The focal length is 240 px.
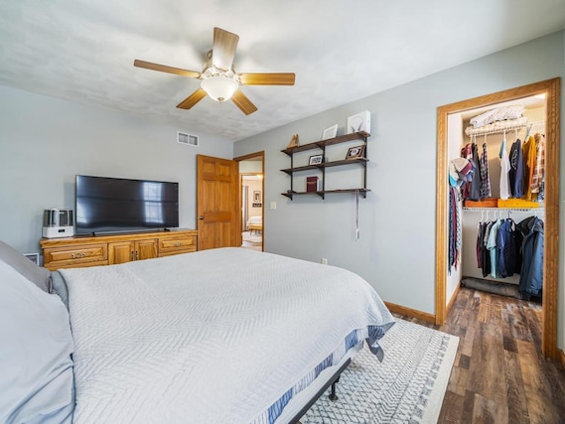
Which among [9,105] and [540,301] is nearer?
[9,105]

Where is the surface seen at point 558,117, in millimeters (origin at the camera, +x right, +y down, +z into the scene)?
(2030, -699, 1918)

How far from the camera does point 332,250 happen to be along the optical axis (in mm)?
3267

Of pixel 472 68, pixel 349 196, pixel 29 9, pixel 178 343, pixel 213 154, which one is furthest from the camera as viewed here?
pixel 213 154

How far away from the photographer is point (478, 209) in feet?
12.2

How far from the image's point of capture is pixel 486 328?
244cm

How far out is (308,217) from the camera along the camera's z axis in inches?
140

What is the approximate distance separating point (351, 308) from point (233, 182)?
12.1 feet

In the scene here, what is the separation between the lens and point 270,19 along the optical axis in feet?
5.45

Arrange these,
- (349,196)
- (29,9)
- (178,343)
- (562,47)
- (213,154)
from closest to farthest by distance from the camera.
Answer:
1. (178,343)
2. (29,9)
3. (562,47)
4. (349,196)
5. (213,154)

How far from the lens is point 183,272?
5.22ft

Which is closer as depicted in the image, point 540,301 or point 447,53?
point 447,53

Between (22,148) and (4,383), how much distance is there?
3.29m

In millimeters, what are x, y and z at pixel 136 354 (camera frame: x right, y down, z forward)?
(-447, 435, 707)

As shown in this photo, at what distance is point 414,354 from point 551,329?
1.04m

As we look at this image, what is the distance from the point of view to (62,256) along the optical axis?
8.01ft

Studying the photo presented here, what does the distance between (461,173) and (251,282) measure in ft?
9.25

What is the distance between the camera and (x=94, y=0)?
1.45 meters

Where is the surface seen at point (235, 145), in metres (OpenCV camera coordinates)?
(-0.93, -1.29, 4.63)

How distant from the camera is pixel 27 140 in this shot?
2559 millimetres

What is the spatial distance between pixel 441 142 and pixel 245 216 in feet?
26.6

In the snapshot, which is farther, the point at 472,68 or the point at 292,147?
the point at 292,147

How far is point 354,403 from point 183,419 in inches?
48.2
